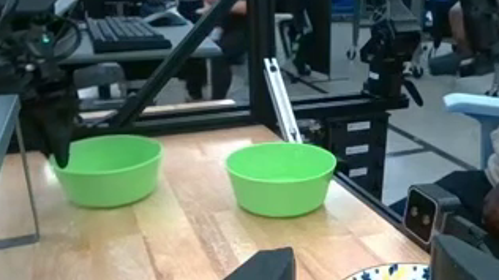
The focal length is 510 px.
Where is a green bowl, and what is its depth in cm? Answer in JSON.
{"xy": [269, 189], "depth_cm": 50.4}
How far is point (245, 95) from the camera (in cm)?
84.6
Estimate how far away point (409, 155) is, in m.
2.369
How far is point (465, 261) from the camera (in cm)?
9.0
